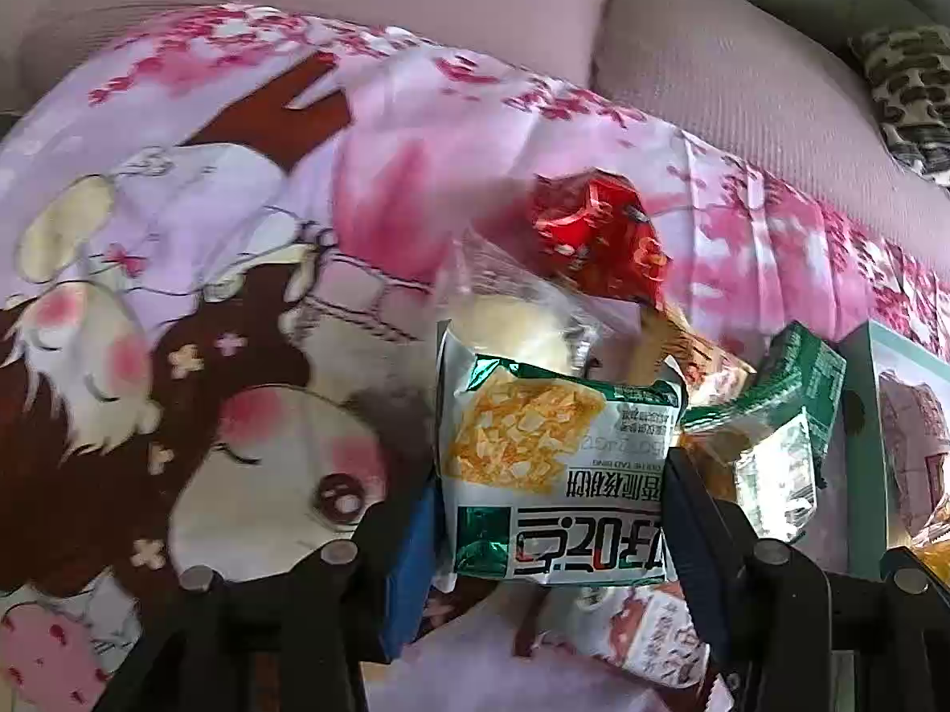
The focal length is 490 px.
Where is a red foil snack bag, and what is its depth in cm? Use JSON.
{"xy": [593, 231], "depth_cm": 20.9}
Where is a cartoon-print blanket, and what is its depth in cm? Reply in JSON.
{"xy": [169, 319], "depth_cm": 15.9}
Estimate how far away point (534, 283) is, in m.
0.181
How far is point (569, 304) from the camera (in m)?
0.182
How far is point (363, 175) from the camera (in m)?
0.220
